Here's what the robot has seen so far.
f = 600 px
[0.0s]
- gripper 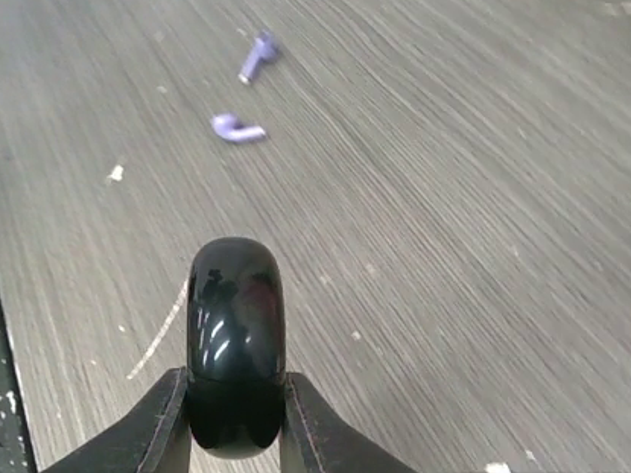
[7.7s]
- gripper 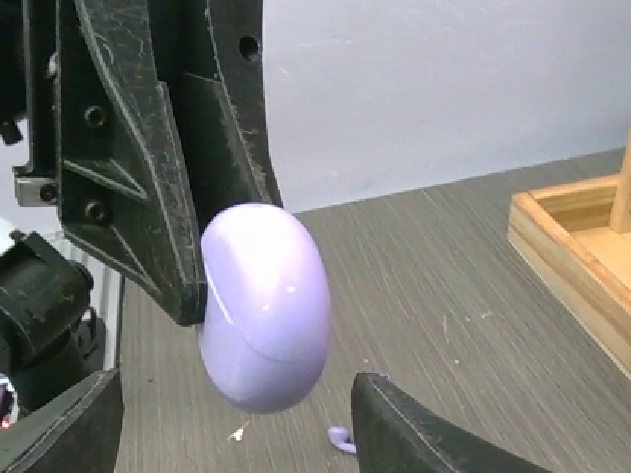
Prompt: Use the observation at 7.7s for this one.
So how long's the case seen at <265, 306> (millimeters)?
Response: About 46 millimetres.

